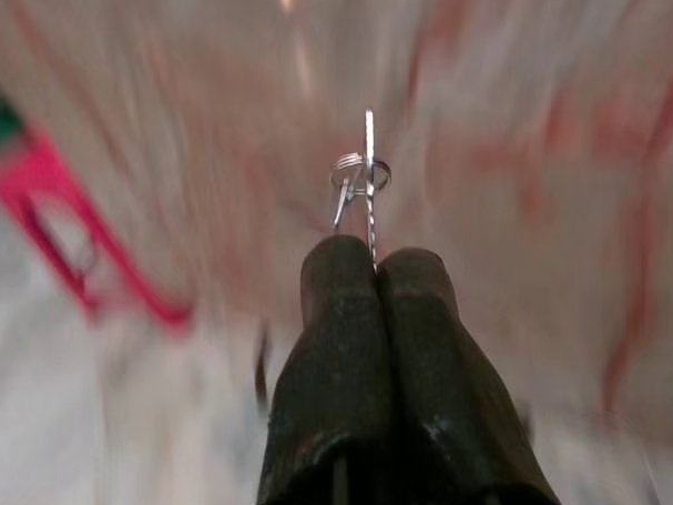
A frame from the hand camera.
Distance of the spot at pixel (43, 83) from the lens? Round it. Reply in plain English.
I'd estimate 0.52 m.
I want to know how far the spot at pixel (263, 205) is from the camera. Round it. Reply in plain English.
About 0.47 m.
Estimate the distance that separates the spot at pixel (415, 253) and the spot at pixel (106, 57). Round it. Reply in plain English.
Roughly 0.46 m.
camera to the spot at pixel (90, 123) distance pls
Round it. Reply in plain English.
Somewhere near 0.53 m.
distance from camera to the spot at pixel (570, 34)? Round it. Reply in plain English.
Around 0.24 m.
